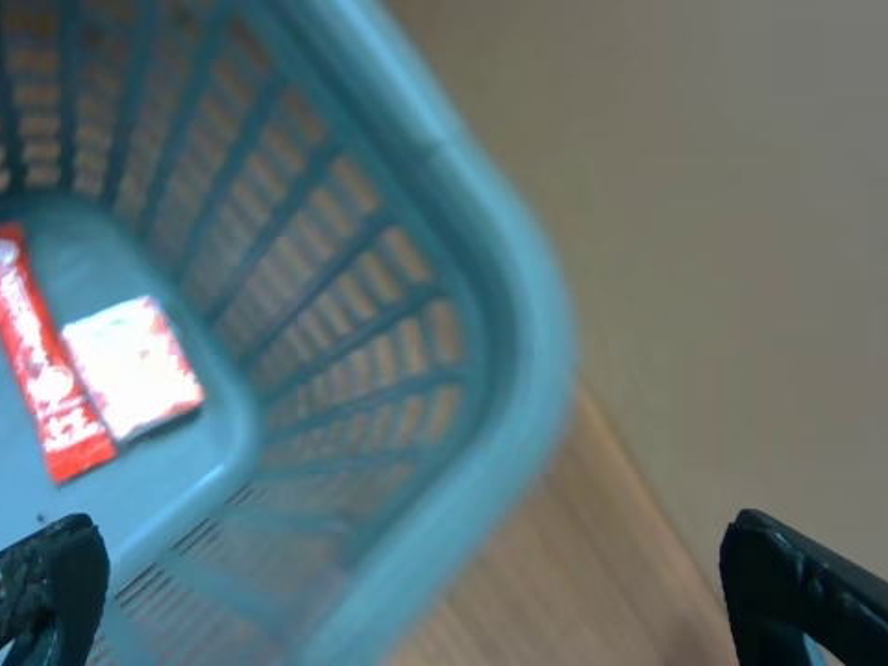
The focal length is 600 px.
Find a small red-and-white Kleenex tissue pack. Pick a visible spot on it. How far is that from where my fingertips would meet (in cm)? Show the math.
Where the fingertips would meet: pixel (412, 546), depth ~ 9.5 cm
Small red-and-white Kleenex tissue pack: pixel (134, 370), depth ~ 35.6 cm
Ahead = object depth - fingertip depth = 35.6 - 9.5 = 26.1 cm
Right of the fingertips ~ -16.8 cm
Down from the fingertips ~ -1.2 cm
Distance = sqrt(ahead**2 + right**2 + down**2) = sqrt(26.1**2 + (-16.8)**2 + (-1.2)**2) = 31.1 cm
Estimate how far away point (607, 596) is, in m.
0.532
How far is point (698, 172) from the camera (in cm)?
41.8
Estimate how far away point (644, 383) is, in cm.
53.9
